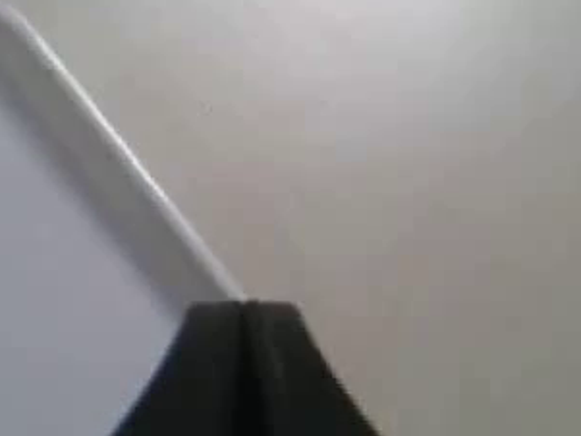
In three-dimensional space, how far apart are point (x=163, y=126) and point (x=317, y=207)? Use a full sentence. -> The segment joining point (x=163, y=126) and point (x=317, y=207) has a length of 2.8 inches.
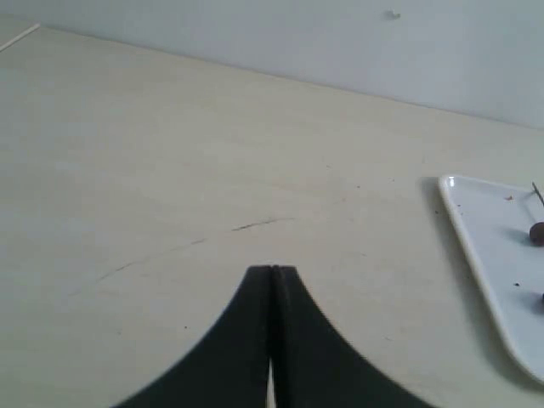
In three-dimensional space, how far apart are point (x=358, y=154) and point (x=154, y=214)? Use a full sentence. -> The segment joining point (x=358, y=154) and point (x=154, y=214) has a length of 11.1 inches.
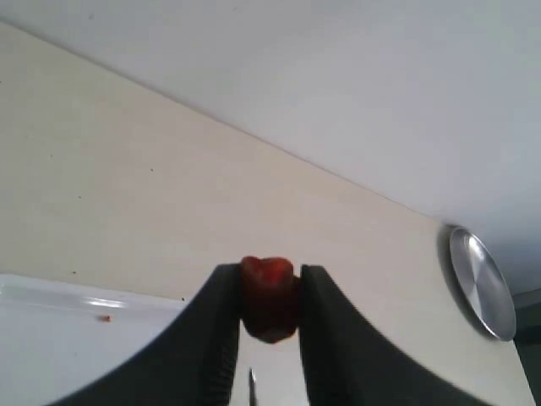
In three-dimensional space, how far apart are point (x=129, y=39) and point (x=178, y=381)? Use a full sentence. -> The segment joining point (x=129, y=39) and point (x=178, y=381) has a length of 14.8 inches.
